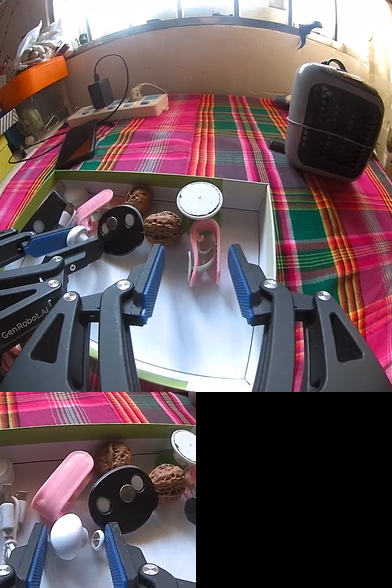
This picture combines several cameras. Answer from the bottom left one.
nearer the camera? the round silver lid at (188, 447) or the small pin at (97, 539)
small pin
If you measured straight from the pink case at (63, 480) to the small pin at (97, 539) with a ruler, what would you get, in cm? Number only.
4.1
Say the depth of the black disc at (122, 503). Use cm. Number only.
12.9
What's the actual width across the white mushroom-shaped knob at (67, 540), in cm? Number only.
2.0
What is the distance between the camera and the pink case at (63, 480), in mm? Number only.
126
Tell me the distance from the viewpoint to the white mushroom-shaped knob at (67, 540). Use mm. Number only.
107
